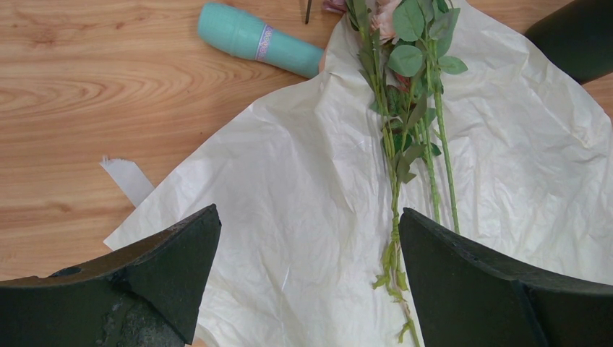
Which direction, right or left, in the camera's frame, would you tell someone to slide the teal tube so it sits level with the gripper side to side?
right
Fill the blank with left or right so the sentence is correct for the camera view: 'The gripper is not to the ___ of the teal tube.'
left
